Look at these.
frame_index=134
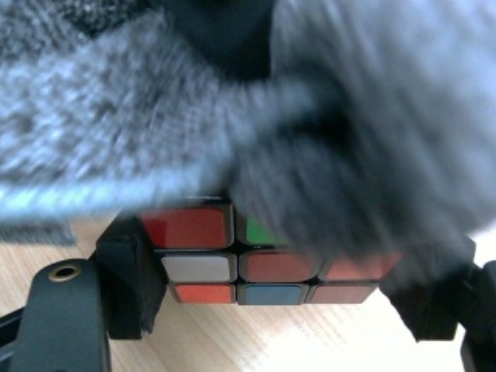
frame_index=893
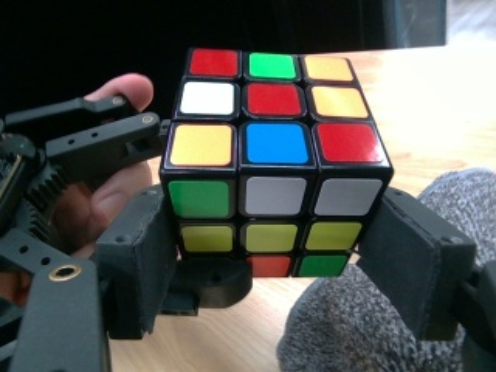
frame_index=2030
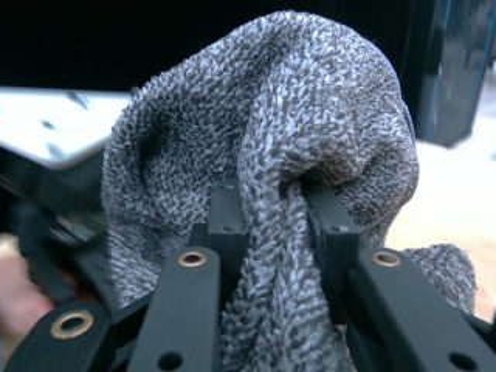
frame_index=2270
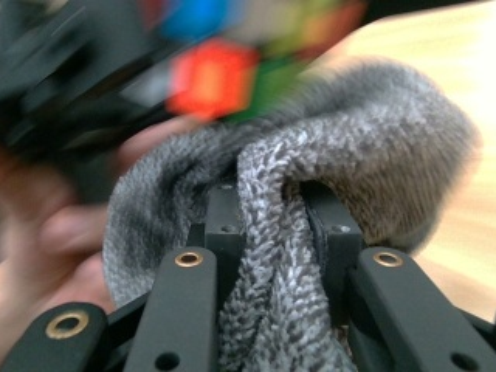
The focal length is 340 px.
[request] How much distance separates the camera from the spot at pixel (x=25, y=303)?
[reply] 18.0 cm
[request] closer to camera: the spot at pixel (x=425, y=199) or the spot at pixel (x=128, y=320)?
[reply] the spot at pixel (x=128, y=320)
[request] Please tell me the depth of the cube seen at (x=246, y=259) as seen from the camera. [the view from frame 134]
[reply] 7.8 cm
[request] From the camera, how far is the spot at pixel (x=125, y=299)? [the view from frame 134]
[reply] 7.0 cm
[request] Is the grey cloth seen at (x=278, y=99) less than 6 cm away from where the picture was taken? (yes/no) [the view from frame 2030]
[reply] no
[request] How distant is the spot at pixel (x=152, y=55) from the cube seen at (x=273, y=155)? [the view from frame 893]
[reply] 108.4 cm
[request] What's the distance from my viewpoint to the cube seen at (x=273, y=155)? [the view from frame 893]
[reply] 7.8 cm
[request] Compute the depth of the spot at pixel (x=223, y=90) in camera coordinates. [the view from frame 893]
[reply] 8.9 cm
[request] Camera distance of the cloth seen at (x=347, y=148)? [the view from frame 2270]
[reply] 8.7 cm
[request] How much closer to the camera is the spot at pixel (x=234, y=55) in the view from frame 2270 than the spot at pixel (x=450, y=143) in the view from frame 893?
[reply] 18.6 cm
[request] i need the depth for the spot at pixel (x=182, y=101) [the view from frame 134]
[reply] 5.5 cm
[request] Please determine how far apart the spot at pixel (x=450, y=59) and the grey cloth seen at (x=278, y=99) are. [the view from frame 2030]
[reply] 181.8 cm
